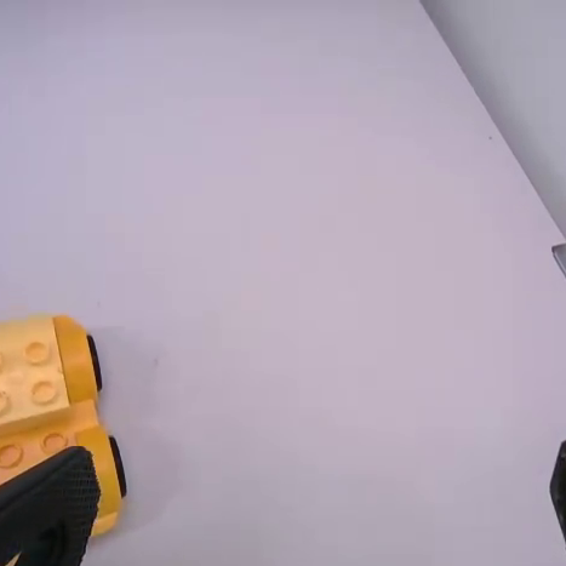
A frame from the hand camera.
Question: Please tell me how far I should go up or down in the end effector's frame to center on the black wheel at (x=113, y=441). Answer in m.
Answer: down: 0.07 m

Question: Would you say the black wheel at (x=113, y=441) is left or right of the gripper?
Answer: left

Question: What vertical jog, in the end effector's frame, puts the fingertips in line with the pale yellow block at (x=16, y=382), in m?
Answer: down: 0.04 m

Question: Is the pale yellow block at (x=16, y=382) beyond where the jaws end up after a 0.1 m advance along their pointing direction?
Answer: no

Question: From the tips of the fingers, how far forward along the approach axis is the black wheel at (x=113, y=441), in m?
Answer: 0.09 m

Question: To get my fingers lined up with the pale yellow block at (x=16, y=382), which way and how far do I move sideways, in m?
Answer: left: 0.12 m

